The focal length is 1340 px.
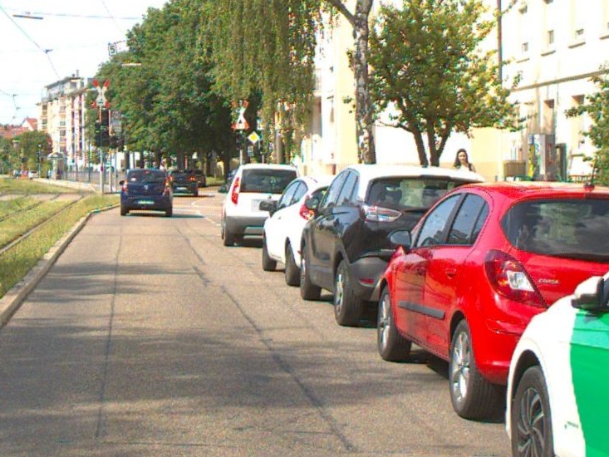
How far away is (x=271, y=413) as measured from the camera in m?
8.70

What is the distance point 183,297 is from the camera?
1607 centimetres

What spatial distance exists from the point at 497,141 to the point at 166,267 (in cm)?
3184

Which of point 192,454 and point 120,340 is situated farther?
point 120,340

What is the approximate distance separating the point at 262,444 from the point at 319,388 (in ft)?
6.60

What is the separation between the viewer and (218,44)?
39.9 metres

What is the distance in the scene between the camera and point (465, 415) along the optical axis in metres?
8.82

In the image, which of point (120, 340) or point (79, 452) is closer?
point (79, 452)

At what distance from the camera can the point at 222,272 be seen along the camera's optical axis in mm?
20285

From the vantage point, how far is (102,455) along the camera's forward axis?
6.99 meters

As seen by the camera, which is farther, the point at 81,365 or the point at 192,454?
the point at 81,365

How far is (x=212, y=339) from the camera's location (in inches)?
478

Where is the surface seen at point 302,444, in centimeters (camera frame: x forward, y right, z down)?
(764, -2, 116)

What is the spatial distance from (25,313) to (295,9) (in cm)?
2679

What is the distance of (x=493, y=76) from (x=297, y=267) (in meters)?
25.2

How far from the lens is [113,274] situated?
19236mm

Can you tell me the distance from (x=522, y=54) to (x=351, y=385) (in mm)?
40078

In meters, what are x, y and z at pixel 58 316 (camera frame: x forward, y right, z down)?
(13.52, -2.50, 0.87)

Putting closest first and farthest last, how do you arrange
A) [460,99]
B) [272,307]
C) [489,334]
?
[489,334] < [272,307] < [460,99]

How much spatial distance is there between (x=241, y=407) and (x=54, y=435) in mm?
1494

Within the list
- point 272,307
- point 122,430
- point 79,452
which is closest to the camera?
point 79,452

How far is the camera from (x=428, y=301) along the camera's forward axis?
10.0 metres

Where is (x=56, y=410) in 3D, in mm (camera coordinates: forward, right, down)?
(8380, -1560, 1092)
